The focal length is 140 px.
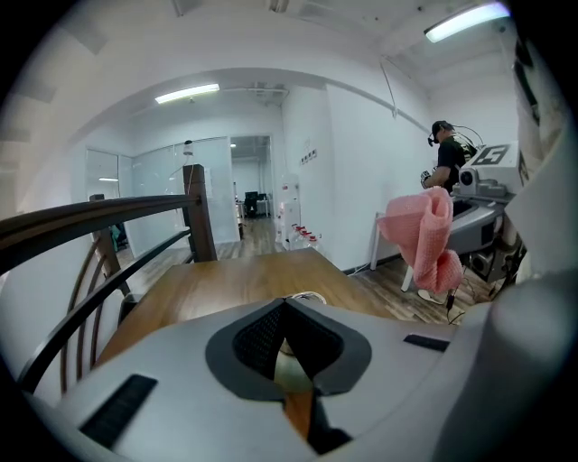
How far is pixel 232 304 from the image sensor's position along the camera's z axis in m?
0.289

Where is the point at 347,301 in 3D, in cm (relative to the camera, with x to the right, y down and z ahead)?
(13.4, 16.1, 27.8)

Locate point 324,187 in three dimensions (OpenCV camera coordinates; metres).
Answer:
(0.422, -0.525, 1.526)

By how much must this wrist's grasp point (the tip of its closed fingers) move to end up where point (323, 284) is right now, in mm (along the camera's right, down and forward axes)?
(86, 89, 235)

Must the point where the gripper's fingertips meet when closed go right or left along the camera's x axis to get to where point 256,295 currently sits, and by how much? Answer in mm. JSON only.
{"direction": "left", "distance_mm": 88}

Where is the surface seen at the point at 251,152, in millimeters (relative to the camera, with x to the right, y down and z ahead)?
(-1288, -2740, 4239)

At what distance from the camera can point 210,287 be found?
1.142ft

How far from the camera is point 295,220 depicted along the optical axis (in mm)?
2505

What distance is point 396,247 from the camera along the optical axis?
5.896 feet

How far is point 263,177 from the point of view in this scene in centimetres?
478.8

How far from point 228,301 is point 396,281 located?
1.924 m

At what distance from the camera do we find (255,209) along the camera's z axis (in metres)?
5.439

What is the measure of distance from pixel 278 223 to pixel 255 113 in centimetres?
271.9

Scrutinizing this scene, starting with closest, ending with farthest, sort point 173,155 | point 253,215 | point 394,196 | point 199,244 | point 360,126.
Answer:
point 199,244, point 360,126, point 394,196, point 173,155, point 253,215

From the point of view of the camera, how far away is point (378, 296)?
48.93 inches

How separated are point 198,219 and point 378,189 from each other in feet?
6.532

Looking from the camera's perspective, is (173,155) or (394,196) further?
(173,155)

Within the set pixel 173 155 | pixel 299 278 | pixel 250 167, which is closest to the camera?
pixel 299 278

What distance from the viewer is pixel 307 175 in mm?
1928

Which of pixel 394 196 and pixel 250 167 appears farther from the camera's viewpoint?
pixel 250 167

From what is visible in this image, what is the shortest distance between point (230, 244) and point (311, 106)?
3101mm

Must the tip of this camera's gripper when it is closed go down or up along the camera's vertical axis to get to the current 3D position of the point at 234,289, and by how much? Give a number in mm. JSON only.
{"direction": "down", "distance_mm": 105}

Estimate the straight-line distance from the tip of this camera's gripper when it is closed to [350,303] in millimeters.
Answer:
235

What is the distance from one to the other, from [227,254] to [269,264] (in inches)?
96.50

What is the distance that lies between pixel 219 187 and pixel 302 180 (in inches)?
77.62

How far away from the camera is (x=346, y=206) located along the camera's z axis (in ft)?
4.606

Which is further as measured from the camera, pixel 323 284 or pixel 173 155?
pixel 173 155
